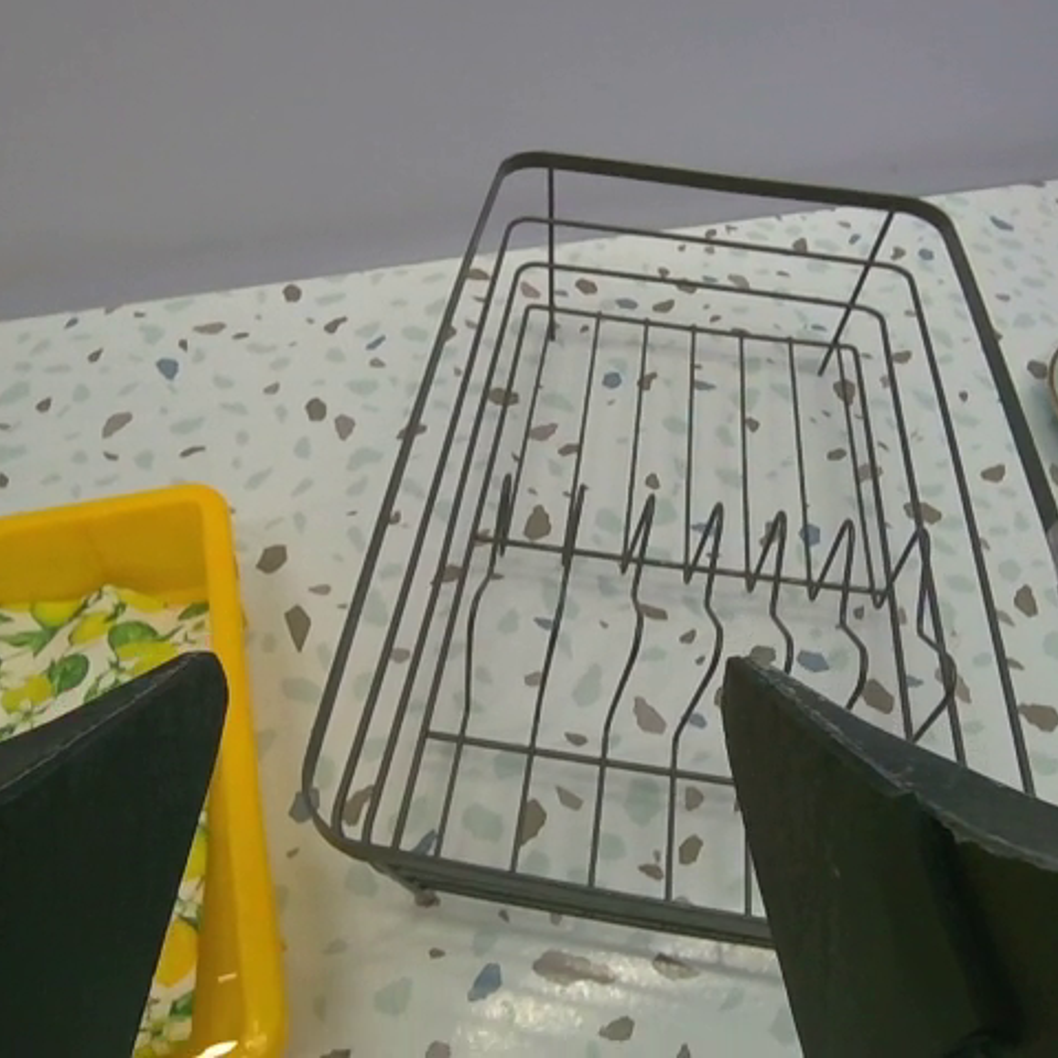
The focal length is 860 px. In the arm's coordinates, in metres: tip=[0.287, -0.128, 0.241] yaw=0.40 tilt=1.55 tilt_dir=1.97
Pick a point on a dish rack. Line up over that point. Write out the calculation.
Dish rack: at (693, 446)
Spot straight below the gripper: (478, 995)
Error right in the picture ≈ 0.121 m
Error up in the picture ≈ 0.291 m
Picture right, in the arm's axes = (cos(yaw), sin(yaw)) = (cos(0.40), sin(0.40)) = (0.921, 0.389)
Picture up, in the arm's axes = (-sin(yaw), cos(yaw)) = (-0.389, 0.921)
Move = error right × picture right + error up × picture up = 0.121 × (0.921, 0.389) + 0.291 × (-0.389, 0.921) = (-0.002, 0.315) m
Goal = tip + move = (0.287, -0.128) + (-0.002, 0.315) = (0.285, 0.187) m
Length of the move = √((-0.002)² + 0.315²) = 0.315 m
Lined up to begin with (within 0.02 m)? 0.315 ≥ 0.02, so no
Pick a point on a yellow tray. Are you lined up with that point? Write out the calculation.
Yellow tray: at (159, 541)
Spot straight below the gripper: (478, 995)
Error right in the picture ≈ -0.151 m
Error up in the picture ≈ 0.180 m
Picture right, in the arm's axes = (cos(yaw), sin(yaw)) = (cos(0.40), sin(0.40)) = (0.921, 0.389)
Picture up, in the arm's axes = (-sin(yaw), cos(yaw)) = (-0.389, 0.921)
Move = error right × picture right + error up × picture up = -0.151 × (0.921, 0.389) + 0.180 × (-0.389, 0.921) = (-0.209, 0.107) m
Goal = tip + move = (0.287, -0.128) + (-0.209, 0.107) = (0.078, -0.021) m
Length of the move = √((-0.209)² + 0.107²) = 0.235 m
Lined up (within 0.02 m)? 0.235 ≥ 0.02, so no
